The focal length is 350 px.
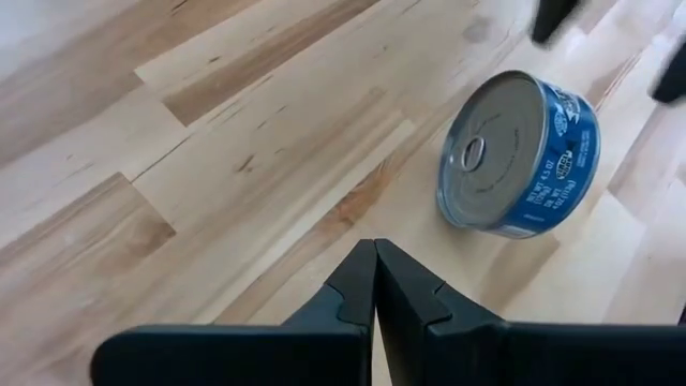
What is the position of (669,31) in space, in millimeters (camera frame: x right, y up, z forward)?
(327, 166, 348)

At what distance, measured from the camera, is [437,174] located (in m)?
0.225

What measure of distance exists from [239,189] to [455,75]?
176 mm

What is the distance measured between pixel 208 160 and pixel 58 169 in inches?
2.76

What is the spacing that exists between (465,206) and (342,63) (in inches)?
4.88

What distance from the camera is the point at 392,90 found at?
237mm

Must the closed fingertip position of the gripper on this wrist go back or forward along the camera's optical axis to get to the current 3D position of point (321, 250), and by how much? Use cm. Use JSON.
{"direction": "forward", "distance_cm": 8.4}

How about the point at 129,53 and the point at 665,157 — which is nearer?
the point at 129,53

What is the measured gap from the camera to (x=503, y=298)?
21.5 centimetres

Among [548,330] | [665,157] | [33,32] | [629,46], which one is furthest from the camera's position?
[629,46]

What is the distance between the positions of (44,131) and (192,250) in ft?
0.312

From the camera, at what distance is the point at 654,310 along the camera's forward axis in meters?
0.243

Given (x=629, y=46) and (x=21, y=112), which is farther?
(x=629, y=46)

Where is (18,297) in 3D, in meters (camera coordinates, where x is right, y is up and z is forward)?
(-0.144, -0.045, 0.152)

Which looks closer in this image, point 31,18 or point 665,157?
point 31,18

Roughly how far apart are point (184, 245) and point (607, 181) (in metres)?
0.301

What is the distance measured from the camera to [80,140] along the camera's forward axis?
17.6cm

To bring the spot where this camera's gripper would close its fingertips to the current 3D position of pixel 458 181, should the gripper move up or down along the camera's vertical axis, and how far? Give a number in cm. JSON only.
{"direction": "up", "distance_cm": 2.7}

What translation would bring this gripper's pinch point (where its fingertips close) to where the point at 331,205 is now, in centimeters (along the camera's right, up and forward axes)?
(-1.8, 1.4, 9.3)

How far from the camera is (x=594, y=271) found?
0.783 feet

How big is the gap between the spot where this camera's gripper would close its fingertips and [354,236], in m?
0.092

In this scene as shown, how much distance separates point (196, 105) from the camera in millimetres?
197

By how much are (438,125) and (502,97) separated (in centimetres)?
6.5

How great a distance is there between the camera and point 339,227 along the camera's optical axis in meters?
0.200

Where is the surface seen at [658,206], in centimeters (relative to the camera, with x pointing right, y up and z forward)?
(24.9, -0.8, 27.3)

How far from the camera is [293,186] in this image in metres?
0.200

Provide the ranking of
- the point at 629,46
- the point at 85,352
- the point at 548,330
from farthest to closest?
the point at 629,46
the point at 85,352
the point at 548,330
